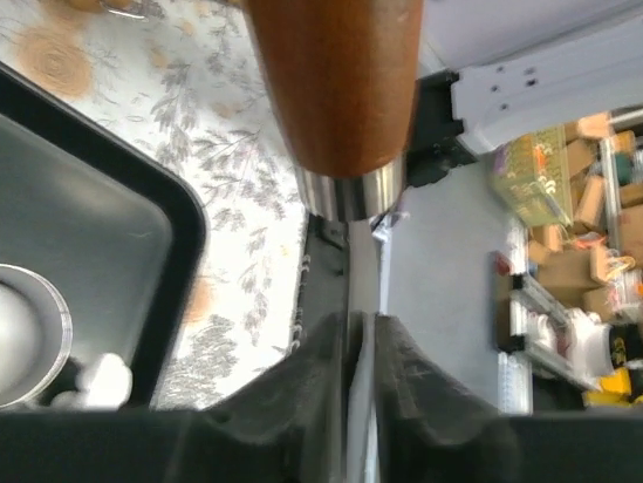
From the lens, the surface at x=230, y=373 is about 0.39m away.
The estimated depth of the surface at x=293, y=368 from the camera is 0.10m.
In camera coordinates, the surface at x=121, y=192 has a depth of 0.35m.
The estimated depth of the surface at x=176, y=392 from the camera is 0.35m.
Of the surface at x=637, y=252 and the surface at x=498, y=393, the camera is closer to the surface at x=498, y=393.
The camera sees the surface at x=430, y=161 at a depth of 0.46m.
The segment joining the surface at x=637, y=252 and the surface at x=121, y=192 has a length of 3.99m.
